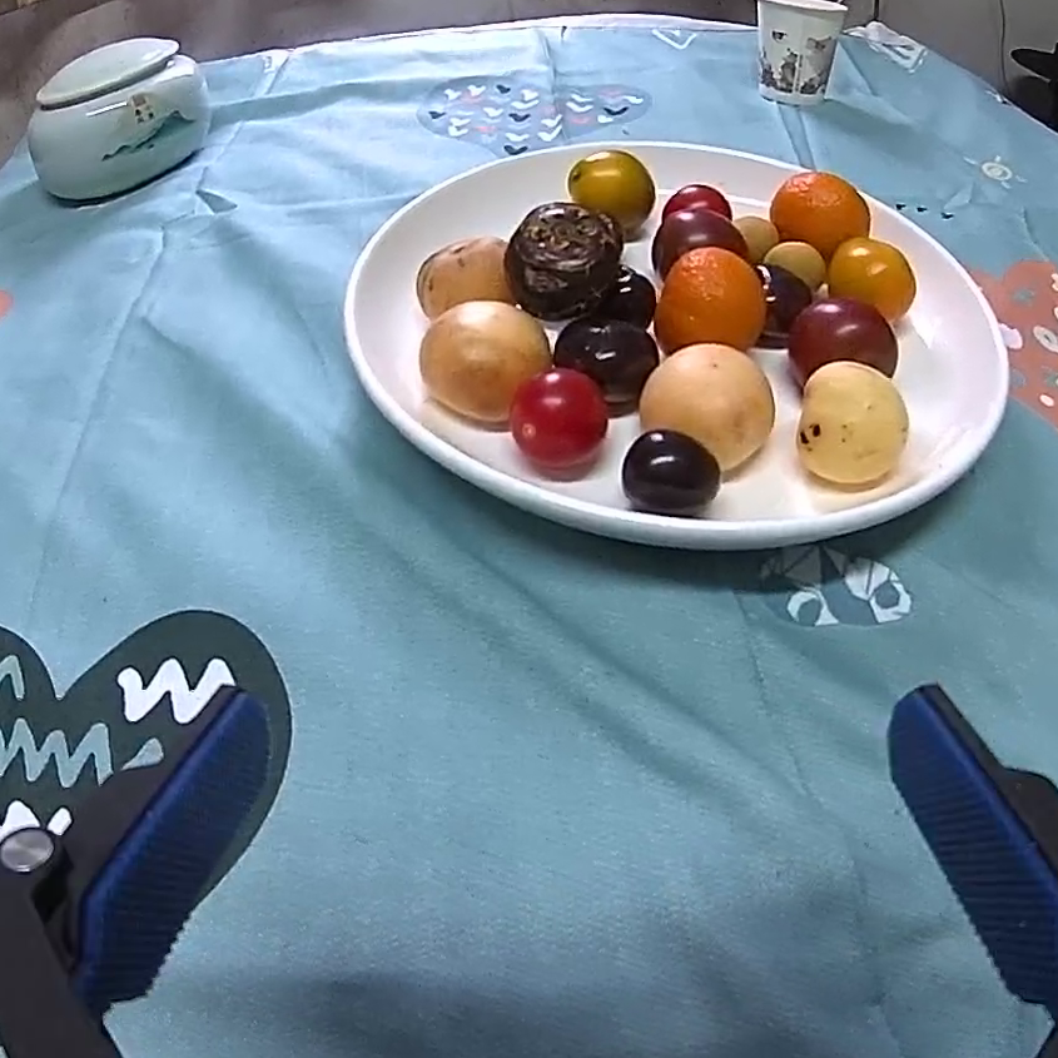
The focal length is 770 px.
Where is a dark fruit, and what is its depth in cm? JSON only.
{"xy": [670, 475], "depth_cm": 21.5}
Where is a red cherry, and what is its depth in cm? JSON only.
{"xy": [559, 418], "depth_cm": 23.3}
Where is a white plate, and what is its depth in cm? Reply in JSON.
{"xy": [948, 373], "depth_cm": 27.8}
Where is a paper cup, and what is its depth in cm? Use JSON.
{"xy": [795, 29], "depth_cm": 48.6}
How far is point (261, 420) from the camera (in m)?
0.270
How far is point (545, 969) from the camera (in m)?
0.148
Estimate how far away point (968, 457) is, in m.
0.216
